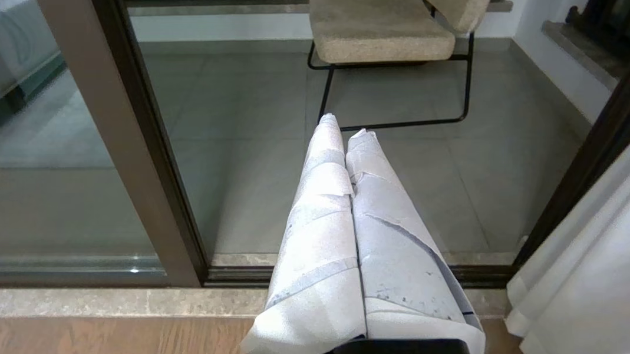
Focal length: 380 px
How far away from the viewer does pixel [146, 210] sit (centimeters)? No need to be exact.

Close to 86 cm.

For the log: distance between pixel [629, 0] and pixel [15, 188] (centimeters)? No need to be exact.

It's about 246 cm.

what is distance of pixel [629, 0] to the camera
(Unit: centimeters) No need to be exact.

Close to 150 cm.

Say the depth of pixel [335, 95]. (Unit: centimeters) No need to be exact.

Somewhere near 185 cm.

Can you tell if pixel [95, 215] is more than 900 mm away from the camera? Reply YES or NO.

YES.

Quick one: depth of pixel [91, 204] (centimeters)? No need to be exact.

Its depth is about 133 cm.

